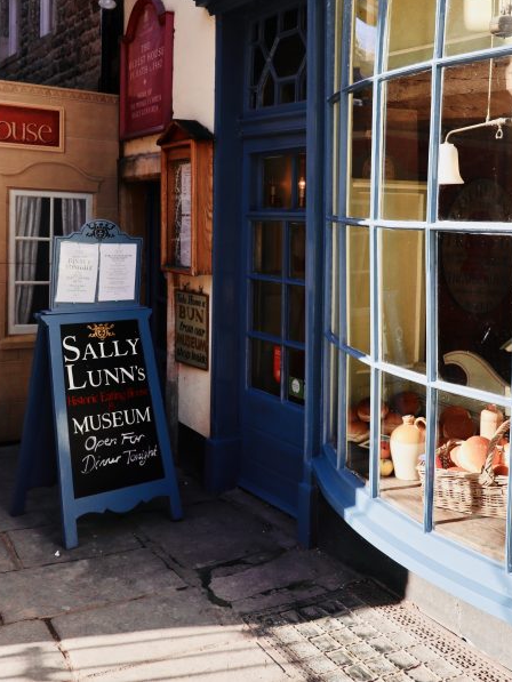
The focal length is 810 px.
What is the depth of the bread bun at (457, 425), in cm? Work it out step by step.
Opposite edges: (438, 425), (477, 425)
Physical size ≈ 18.6 cm
Size in pixels = 477 - 438 = 39 px
Depth = focal length · physical size / size in pixels = 810 · 18.6 / 39 = 386.3 cm
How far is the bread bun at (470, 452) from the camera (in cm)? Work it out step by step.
Opposite edges: (450, 452), (489, 452)
Physical size ≈ 17.5 cm
Size in pixels = 489 - 450 = 39 px
Depth = focal length · physical size / size in pixels = 810 · 17.5 / 39 = 363.5 cm
